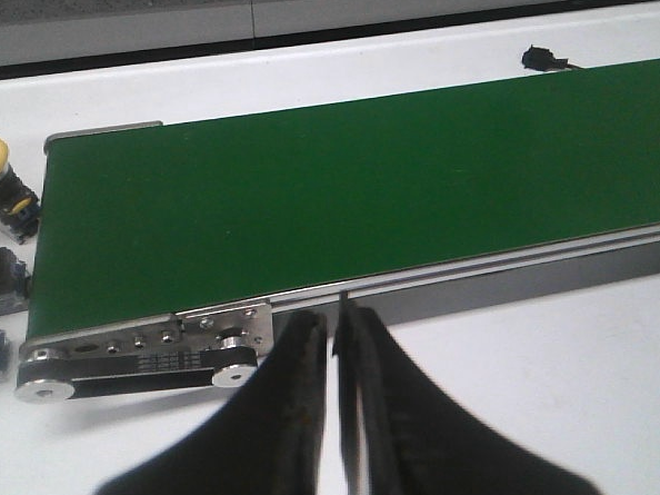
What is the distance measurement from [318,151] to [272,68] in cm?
19.7

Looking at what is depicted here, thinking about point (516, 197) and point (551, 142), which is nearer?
point (516, 197)

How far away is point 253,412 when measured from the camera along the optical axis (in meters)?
0.078

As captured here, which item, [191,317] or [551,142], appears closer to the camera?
[191,317]

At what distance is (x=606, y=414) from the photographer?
1.134ft

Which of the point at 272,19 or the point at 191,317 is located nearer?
the point at 191,317

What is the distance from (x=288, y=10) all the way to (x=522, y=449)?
1.728ft

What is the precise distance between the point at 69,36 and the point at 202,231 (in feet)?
0.961

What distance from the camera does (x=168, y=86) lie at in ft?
1.675

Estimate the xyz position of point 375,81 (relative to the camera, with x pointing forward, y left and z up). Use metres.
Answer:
(0.523, -0.044, 0.161)

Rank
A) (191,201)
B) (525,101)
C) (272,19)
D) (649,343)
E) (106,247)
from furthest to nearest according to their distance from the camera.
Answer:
(272,19) → (525,101) → (649,343) → (191,201) → (106,247)

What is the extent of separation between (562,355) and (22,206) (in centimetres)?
38.5

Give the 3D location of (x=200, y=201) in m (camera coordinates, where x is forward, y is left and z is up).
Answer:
(0.348, 0.083, 0.029)

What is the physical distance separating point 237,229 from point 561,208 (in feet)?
0.677

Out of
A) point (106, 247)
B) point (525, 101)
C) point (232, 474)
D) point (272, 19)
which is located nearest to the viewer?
point (232, 474)

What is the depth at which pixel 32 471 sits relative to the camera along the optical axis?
32.2 cm

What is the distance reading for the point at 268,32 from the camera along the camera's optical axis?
543 mm

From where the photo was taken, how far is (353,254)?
1.075ft

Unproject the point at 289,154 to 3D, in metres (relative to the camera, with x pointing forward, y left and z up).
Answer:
(0.372, 0.028, 0.064)

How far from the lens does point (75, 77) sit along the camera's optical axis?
513mm

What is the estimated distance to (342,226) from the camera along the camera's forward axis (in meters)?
0.339

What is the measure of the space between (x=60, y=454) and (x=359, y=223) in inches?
8.76

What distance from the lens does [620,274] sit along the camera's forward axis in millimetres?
390
